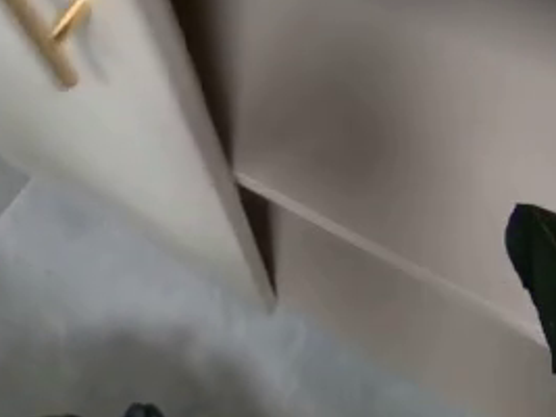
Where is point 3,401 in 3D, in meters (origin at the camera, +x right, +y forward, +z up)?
(-0.356, 0.836, -0.250)

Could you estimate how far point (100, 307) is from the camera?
2.765ft

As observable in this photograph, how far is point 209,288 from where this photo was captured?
83.0 cm

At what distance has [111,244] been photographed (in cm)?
86.7

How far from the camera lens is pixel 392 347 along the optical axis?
0.79 metres

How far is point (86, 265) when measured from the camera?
86.5 cm

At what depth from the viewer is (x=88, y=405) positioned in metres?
0.81

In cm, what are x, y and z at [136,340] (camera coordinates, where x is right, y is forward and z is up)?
(-17.6, 82.4, -16.4)

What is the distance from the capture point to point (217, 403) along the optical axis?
0.80m

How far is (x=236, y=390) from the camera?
79.4cm

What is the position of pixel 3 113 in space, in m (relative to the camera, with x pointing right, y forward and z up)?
(-0.271, 0.647, 0.094)

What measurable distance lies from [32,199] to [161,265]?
0.22 metres

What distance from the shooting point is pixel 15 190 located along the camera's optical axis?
0.92 metres
